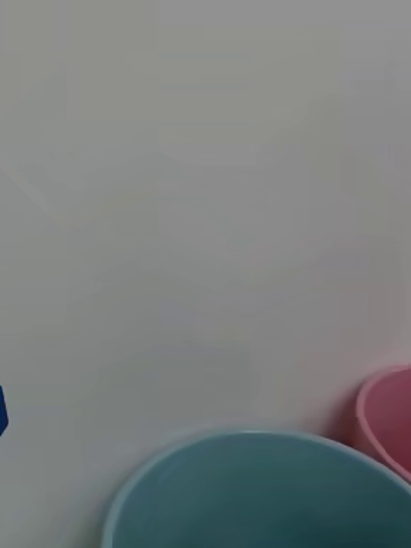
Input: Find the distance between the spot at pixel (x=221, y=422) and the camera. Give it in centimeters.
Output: 32.6
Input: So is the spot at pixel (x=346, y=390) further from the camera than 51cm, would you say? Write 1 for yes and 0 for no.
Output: 0
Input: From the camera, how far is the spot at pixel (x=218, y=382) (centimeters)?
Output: 31.5
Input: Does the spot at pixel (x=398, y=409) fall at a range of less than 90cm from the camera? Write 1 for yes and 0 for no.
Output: 1
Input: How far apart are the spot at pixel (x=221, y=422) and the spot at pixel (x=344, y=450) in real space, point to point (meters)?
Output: 0.072
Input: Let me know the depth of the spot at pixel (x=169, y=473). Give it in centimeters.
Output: 30.3
